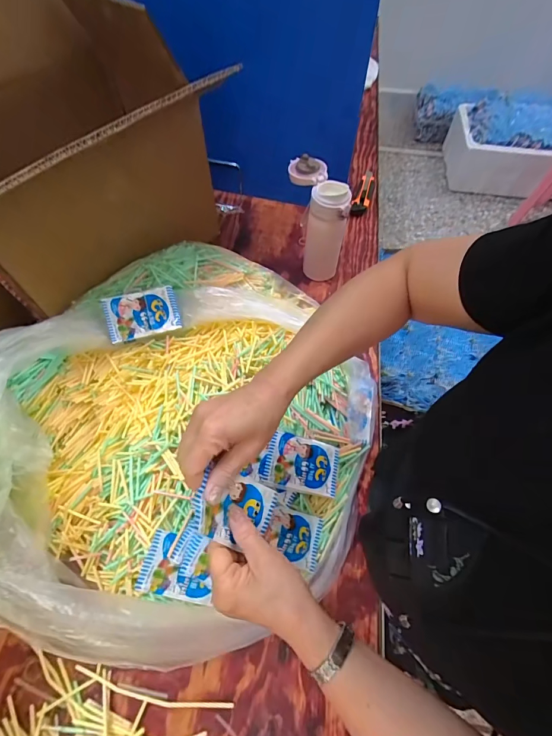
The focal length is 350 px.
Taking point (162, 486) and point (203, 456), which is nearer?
point (203, 456)

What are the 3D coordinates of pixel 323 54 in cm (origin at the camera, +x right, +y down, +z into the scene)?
(6.3, -41.7, 47.0)

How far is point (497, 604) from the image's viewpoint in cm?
21.5

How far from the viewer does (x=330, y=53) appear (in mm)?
470

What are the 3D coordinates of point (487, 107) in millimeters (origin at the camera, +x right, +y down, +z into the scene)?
(1006, -1244, 1690)

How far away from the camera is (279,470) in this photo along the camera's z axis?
0.462 meters

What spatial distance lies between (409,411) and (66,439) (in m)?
0.626

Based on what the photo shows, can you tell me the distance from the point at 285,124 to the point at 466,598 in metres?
0.793

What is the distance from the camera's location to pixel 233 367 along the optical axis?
51.3 cm

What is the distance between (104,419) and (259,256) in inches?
17.67

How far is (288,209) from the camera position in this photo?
0.831 metres

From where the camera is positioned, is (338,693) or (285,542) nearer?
(338,693)

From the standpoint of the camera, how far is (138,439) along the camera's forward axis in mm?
505

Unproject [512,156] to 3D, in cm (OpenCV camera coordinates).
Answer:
(111.2, -99.5, 166.5)

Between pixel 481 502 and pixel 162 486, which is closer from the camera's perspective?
pixel 481 502

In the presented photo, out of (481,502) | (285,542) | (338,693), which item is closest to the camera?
(481,502)

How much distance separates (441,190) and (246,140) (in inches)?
61.20

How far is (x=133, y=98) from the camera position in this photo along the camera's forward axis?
696 millimetres

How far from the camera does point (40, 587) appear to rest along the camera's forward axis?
1.097 feet

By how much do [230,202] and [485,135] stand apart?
1488mm

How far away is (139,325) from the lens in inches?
21.71

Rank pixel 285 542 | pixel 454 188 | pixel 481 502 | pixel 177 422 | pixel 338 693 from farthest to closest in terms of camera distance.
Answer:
pixel 454 188 → pixel 177 422 → pixel 285 542 → pixel 338 693 → pixel 481 502

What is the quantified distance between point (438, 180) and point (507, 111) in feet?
1.254
